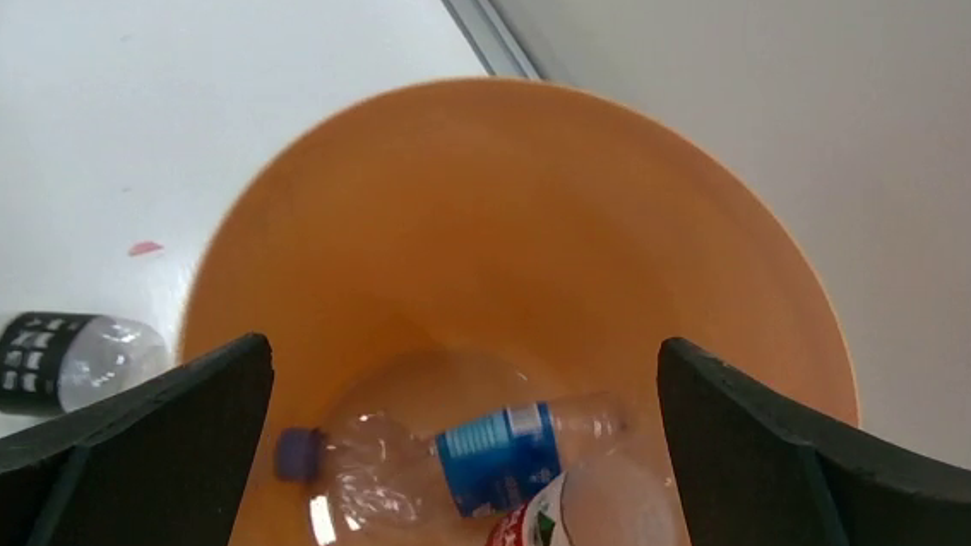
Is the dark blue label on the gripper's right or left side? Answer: My answer: right.
